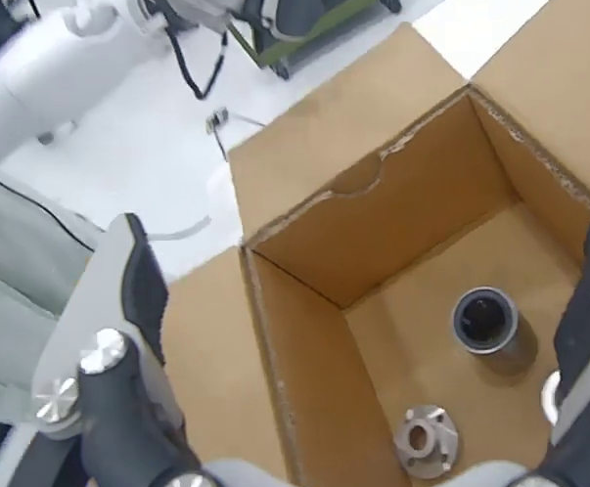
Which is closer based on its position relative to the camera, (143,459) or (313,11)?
(143,459)

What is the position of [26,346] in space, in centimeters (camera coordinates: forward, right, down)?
(84.2, -42.9, 16.4)

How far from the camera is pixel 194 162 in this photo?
2.064 meters

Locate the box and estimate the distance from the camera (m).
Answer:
(398, 222), 0.429 m

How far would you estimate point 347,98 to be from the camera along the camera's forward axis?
41.7 centimetres

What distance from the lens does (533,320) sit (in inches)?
14.79

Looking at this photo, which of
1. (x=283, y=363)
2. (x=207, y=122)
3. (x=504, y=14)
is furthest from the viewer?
(x=207, y=122)

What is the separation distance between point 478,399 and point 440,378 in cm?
3.9

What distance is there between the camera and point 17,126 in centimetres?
52.2

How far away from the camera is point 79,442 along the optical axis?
0.089 metres

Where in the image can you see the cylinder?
(491, 329)

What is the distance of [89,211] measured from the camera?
91.68 inches

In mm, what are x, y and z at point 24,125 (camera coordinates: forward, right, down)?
(524, -281, -123)

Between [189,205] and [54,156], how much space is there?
4.484 ft

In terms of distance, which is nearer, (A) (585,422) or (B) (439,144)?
(A) (585,422)

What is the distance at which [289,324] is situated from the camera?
0.381m

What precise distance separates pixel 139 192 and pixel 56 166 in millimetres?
879

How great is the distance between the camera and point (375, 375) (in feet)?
1.472

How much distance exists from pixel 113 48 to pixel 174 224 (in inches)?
57.85
